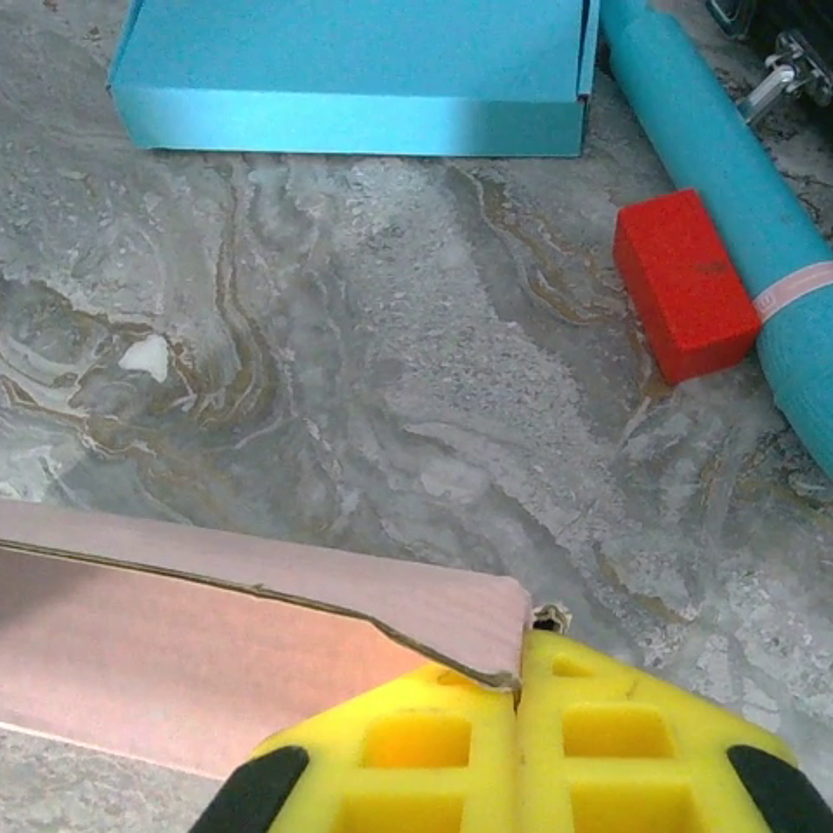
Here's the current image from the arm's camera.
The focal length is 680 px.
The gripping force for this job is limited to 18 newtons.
What advance is still needed to bring the fingertips level with the blue box located at 353,78?
approximately 23.2cm
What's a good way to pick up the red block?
Grasp it across its narrower sides.
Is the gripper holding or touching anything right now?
Yes, its yellow fingers are gripping the edge of a pinkish cardboard piece.
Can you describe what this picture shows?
A gripper with yellow fingers is seen above a grey marbled surface with pink cardboard, a blue box, a red block and a long teal roll.
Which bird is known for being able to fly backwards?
The hummingbird
How far must the arm move sideways so the gripper is aligned with the teal tube located at 767,243?
right: 8.6cm
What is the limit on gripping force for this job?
18 newtons
